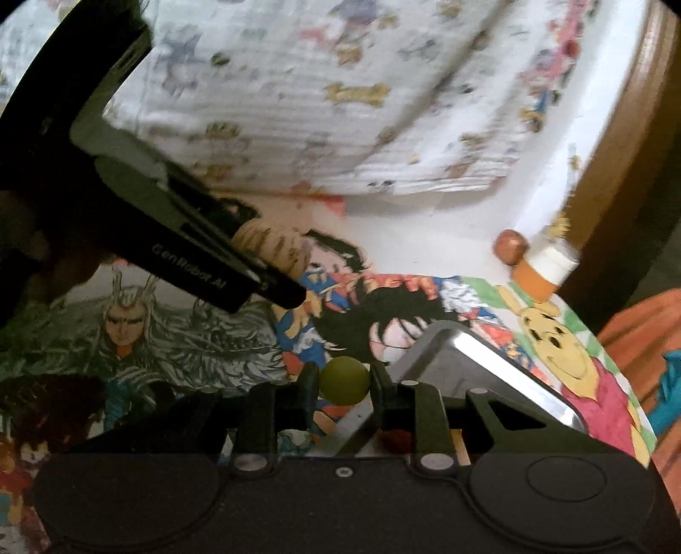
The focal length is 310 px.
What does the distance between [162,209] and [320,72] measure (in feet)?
0.807

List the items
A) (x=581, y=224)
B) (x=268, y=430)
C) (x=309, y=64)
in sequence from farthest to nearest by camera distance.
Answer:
1. (x=581, y=224)
2. (x=309, y=64)
3. (x=268, y=430)

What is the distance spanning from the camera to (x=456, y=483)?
4.8 centimetres

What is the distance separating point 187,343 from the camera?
0.187 metres

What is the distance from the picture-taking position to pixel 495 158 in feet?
1.292

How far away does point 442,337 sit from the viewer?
28.3 centimetres

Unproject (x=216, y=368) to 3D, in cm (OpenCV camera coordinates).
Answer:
(-7.9, 4.7, 18.3)

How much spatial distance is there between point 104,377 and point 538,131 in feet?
2.063

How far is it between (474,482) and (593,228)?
567mm

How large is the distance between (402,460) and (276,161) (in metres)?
0.323

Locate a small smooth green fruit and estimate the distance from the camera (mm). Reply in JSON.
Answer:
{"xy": [344, 381], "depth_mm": 135}

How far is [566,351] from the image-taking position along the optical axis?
1.189 ft

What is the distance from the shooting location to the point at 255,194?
34.5cm

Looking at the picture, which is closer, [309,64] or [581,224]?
[309,64]

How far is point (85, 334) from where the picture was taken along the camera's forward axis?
15.4cm

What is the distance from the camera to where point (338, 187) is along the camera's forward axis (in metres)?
0.368

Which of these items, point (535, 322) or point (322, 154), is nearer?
point (322, 154)

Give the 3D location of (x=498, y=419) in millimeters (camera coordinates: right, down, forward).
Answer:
(39, 32, 69)
